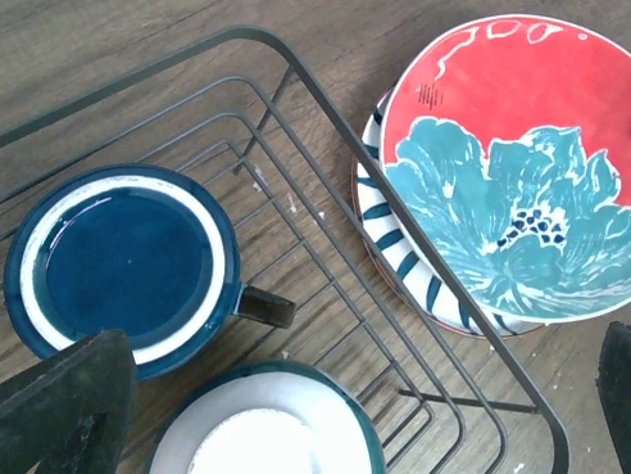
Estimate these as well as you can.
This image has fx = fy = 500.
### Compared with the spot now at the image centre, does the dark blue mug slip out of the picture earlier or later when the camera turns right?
earlier

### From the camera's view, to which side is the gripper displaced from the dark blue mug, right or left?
right

